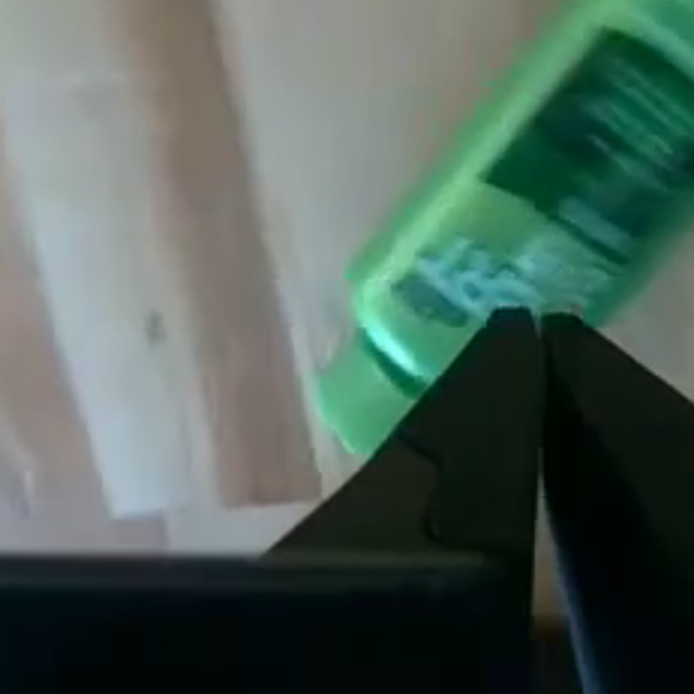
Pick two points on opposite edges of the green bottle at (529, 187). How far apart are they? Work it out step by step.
True size ≈ 3.6 cm
Endpoints: (459, 129), (642, 281)
Size in pixels = sqrt((642 - 459)^2 + (281 - 129)^2) = 238 px
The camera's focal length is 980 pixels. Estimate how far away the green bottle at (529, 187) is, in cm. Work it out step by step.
Distance = focal length * true size / size in pixels = 980 * 3.6 / 238 = 14.8 cm
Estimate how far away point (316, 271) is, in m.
0.175
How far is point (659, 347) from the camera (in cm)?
17.5
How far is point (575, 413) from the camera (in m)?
0.081
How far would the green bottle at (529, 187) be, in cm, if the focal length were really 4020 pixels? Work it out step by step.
Distance = focal length * true size / size in pixels = 4020 * 3.6 / 238 = 60.8 cm
